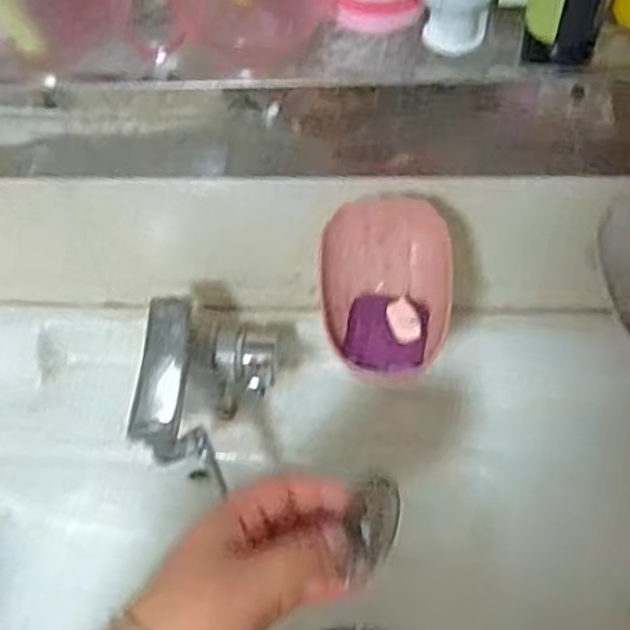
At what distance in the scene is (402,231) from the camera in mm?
542

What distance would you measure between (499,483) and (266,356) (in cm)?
21.9

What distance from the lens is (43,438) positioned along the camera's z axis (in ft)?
2.342

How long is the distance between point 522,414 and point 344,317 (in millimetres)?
204

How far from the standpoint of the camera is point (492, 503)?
664mm

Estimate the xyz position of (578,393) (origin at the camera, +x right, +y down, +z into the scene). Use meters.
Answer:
(0.210, 0.063, 0.649)

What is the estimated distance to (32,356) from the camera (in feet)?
2.332

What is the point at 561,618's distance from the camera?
619mm

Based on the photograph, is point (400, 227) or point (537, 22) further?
point (400, 227)

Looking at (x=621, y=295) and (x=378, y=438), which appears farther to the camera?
(x=378, y=438)

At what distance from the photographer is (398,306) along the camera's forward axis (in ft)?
1.767

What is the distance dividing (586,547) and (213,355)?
0.323 metres

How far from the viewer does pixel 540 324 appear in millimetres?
662

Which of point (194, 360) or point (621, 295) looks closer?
point (621, 295)

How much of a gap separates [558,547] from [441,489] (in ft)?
0.336

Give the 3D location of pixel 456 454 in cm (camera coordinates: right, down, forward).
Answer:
(11.9, 11.7, 68.2)

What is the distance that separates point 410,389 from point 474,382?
54 mm

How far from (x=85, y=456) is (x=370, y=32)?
0.486 metres

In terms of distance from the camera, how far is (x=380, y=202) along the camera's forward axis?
0.539 m

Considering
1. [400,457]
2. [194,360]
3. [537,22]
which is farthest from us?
[400,457]

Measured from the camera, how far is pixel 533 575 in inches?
25.08

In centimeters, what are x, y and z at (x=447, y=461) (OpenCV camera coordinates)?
(11.2, 12.4, 68.4)

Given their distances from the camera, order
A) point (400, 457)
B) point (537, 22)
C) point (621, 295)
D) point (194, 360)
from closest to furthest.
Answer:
point (537, 22)
point (621, 295)
point (194, 360)
point (400, 457)
